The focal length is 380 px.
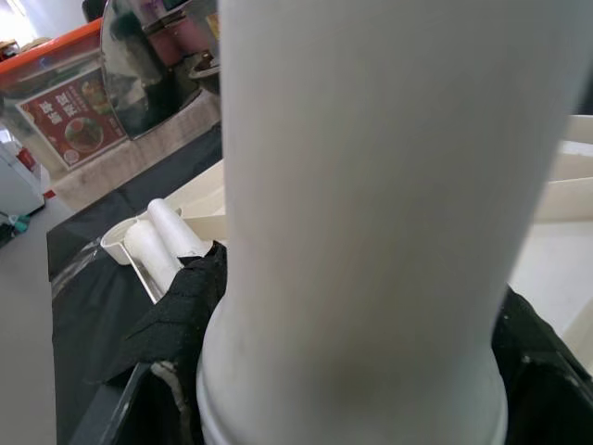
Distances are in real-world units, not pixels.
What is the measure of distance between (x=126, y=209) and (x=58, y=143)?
1.741 feet

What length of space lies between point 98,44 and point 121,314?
85.5 centimetres

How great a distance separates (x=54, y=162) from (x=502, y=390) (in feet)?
3.84

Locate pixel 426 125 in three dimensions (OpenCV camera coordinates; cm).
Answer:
(1.8, -1.4, 5.4)

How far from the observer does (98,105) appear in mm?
988

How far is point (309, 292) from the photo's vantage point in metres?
0.06

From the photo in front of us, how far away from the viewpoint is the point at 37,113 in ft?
3.05

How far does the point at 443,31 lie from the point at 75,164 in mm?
1146

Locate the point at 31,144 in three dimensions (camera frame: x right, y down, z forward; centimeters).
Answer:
(-68.9, -20.7, 97.1)

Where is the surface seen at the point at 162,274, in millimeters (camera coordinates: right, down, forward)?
(-124, 45, 342)

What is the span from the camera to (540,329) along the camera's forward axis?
0.07 m

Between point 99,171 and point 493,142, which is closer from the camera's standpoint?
point 493,142

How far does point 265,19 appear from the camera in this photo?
60 mm

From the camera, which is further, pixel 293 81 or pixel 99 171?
pixel 99 171

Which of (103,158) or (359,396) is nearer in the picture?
(359,396)

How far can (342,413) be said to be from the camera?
0.197 feet

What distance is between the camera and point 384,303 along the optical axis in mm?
60

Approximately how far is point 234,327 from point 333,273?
19 millimetres

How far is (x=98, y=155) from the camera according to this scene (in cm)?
102.2

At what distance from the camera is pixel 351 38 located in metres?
0.05

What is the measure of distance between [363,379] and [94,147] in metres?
1.13
